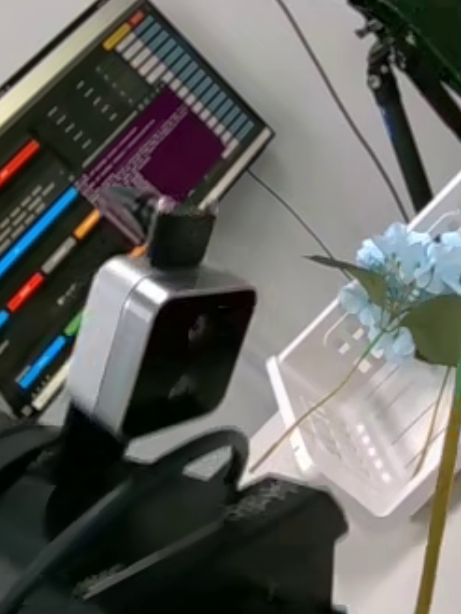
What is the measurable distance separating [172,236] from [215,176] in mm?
2058

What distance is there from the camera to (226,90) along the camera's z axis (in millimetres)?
2210

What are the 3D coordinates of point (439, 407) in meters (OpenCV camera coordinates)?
(0.222, 0.107, 0.774)

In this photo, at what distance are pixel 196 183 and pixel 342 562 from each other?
158.7 cm

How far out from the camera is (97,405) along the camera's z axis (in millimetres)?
191

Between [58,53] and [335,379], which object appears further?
[58,53]

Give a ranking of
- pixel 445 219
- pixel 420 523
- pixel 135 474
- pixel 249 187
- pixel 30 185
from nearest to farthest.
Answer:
pixel 135 474 → pixel 420 523 → pixel 445 219 → pixel 30 185 → pixel 249 187

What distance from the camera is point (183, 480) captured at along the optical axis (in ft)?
0.752

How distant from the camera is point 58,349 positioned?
6.617 ft

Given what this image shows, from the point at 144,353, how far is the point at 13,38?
2196mm

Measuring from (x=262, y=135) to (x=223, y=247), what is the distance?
0.391 metres

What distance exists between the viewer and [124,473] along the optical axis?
0.729 ft

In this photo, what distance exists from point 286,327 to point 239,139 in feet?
2.219

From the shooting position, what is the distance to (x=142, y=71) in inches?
83.99

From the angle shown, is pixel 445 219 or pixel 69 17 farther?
pixel 69 17

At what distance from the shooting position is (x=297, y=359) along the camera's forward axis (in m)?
0.910

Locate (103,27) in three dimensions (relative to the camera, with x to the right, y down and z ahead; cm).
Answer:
(-36.7, -81.1, 210.2)

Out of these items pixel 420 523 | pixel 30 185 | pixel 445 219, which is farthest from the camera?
pixel 30 185

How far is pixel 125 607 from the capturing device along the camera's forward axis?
6.48 inches

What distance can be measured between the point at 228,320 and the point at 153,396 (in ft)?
0.093

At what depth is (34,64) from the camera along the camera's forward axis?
2.066m

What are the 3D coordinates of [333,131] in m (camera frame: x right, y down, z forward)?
(0.337, -0.579, 2.365)
